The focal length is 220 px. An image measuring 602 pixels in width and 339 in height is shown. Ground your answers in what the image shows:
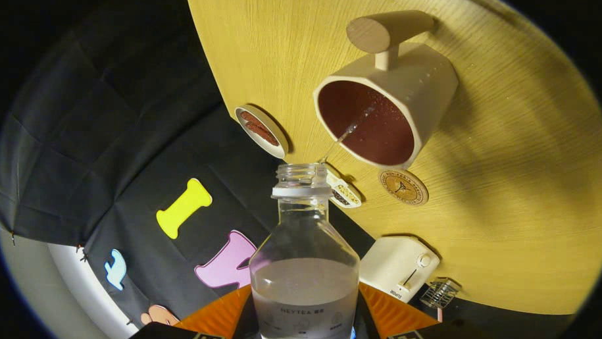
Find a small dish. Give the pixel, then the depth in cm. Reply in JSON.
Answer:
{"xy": [342, 190], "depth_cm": 50.0}

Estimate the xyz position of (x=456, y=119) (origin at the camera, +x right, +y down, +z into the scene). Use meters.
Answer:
(0.162, -0.068, 0.181)

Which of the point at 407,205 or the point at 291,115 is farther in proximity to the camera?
the point at 291,115

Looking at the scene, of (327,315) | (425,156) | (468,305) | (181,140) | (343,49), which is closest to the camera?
(327,315)

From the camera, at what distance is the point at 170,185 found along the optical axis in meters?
0.844

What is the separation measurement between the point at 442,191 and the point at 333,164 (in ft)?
0.832

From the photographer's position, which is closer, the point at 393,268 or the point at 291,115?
the point at 393,268

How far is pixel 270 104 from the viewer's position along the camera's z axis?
1.576 feet

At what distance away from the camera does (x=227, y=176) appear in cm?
83.9

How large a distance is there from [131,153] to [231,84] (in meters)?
0.699

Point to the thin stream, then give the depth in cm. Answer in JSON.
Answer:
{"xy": [351, 130], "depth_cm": 17.3}

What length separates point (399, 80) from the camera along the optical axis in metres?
0.103

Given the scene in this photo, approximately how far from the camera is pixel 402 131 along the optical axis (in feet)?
0.537

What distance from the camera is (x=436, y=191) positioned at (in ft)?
0.921

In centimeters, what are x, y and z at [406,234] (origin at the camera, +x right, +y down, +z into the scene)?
(24.9, 16.9, 44.0)

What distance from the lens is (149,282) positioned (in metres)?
0.674

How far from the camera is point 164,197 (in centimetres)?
82.2

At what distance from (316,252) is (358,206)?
45.5cm

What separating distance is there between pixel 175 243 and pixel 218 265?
0.226 metres
